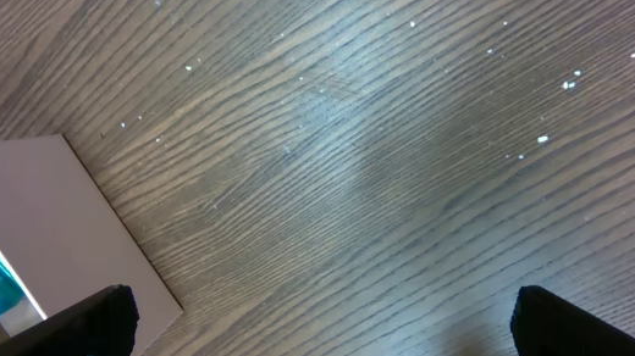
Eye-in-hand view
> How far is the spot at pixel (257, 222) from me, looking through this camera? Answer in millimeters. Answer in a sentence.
In this image, the depth of the spot at pixel (257, 222) is roughly 317 mm.
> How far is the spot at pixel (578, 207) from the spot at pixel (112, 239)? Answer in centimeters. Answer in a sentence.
A string stretched from the spot at pixel (578, 207) to the spot at pixel (112, 239) would measure 34.8 cm.
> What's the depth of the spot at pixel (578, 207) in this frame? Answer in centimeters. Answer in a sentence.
The range from the camera to the spot at pixel (578, 207) is 26.7 cm.
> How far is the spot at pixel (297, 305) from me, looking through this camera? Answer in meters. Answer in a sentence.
The estimated depth of the spot at pixel (297, 305) from the camera is 0.326 m.
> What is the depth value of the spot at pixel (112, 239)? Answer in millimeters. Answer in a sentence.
The range from the camera to the spot at pixel (112, 239) is 321 mm.
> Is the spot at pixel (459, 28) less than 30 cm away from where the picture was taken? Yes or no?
Yes.
